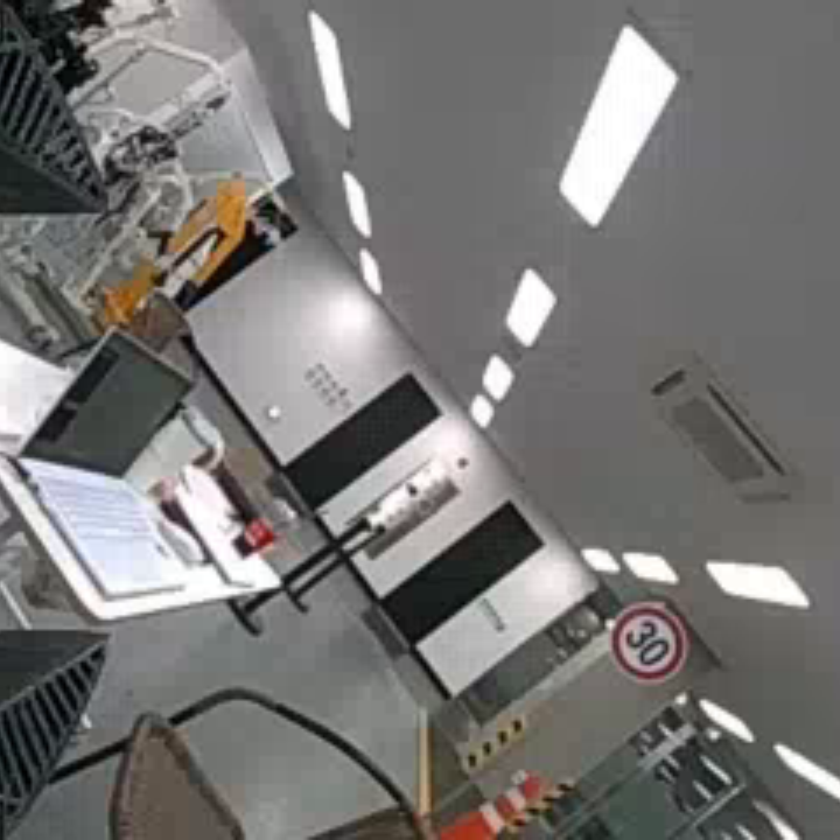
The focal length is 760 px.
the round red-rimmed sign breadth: 48 cm
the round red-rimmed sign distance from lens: 456 cm
